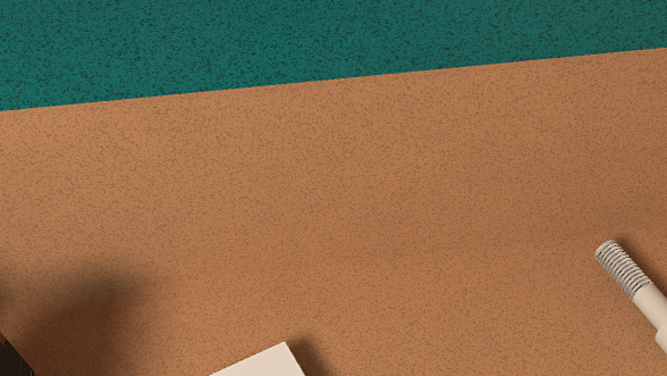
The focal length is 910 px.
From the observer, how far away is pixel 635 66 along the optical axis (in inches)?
22.82

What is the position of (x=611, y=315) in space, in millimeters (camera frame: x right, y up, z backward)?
(198, -90, -636)

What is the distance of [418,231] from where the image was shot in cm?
67.2

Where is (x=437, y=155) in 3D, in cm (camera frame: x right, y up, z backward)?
(7.1, 2.2, -62.1)

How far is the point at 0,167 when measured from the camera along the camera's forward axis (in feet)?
1.969

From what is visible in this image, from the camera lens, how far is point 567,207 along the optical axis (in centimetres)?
66.7

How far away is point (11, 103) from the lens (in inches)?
77.55

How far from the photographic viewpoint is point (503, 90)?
58.6 centimetres

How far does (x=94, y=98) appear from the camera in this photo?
196.5cm

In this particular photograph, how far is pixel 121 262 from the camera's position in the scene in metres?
0.671

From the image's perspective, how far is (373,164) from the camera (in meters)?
0.622

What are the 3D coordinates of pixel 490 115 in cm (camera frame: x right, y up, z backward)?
(10.4, 4.8, -59.9)
